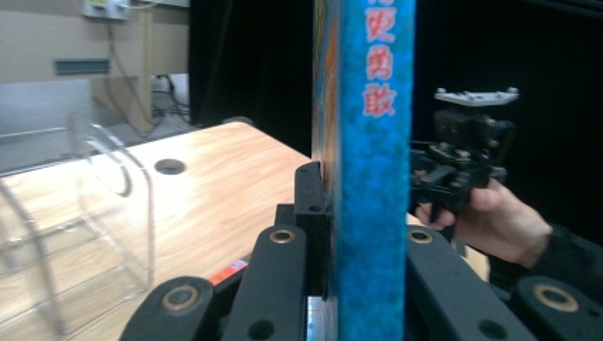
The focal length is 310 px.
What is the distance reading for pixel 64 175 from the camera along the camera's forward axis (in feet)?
1.419

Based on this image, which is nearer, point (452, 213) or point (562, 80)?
point (452, 213)

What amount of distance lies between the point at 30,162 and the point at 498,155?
5.390 feet

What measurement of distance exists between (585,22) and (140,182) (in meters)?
1.126

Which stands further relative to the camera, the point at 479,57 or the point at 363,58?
the point at 479,57

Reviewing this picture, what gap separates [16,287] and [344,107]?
1.268 feet

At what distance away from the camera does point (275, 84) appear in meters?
1.634

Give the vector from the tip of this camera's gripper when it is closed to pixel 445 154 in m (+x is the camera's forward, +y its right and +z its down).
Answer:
(0.178, 0.127, -0.023)

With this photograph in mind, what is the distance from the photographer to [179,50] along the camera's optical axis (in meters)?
1.630

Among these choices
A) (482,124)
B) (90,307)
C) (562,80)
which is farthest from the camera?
(562,80)

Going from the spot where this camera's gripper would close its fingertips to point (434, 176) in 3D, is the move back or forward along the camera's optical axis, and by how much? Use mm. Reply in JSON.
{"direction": "forward", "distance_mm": 140}

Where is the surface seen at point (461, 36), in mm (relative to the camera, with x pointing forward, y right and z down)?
(994, 517, -436)

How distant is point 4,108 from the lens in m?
1.538

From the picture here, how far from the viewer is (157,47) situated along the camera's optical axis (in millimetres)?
1529

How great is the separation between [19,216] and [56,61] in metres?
1.378

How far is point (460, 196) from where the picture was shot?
0.239m

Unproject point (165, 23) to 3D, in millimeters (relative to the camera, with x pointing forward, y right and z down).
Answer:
(1496, -667, -719)

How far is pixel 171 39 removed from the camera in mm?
1562

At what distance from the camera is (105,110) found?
5.859ft

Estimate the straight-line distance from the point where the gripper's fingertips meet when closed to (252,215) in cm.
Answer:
36.1

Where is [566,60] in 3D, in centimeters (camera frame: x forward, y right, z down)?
(85.8, 74.1, -30.9)

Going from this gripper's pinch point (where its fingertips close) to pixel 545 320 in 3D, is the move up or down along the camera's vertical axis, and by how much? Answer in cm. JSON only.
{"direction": "down", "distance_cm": 1.9}

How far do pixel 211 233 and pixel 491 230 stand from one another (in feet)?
1.068

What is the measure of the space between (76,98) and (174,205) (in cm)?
183.9

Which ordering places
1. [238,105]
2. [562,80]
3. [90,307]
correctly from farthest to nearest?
[238,105] > [562,80] > [90,307]

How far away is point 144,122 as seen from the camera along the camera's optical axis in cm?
165.3

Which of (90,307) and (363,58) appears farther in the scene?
(90,307)
